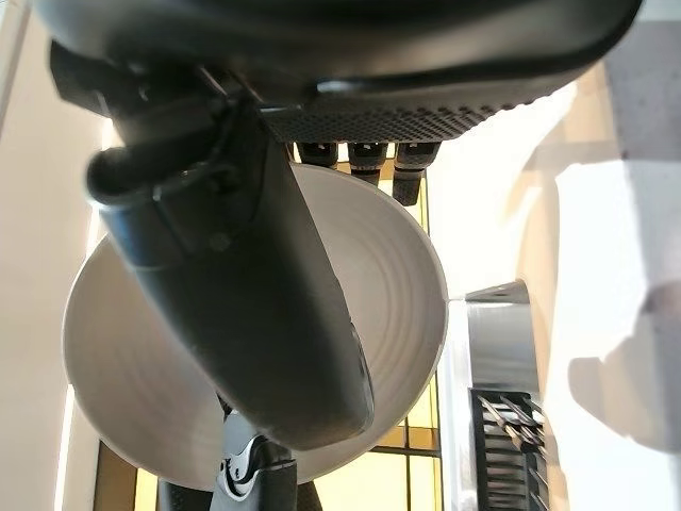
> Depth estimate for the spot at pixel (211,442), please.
16.1 centimeters
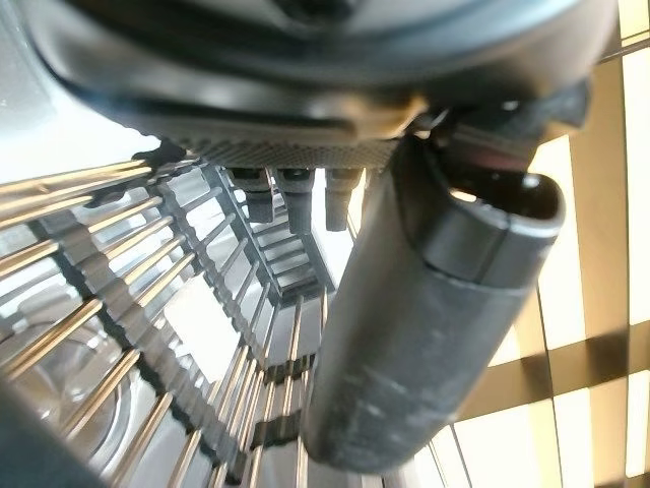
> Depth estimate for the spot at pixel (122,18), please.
4.2 centimeters
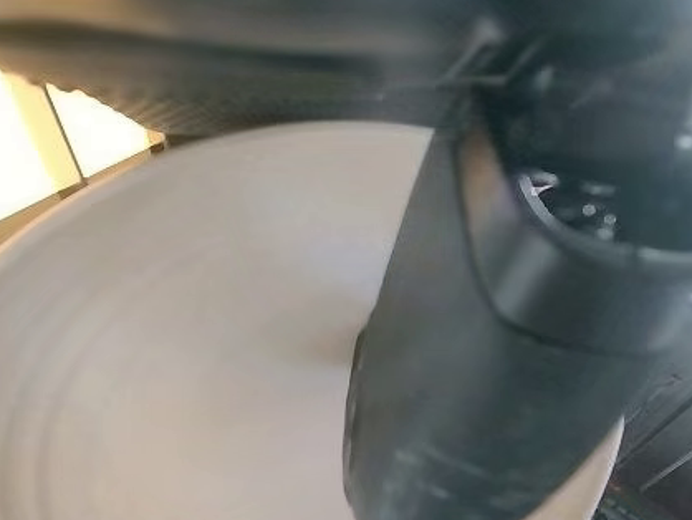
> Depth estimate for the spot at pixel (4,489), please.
9.5 centimeters
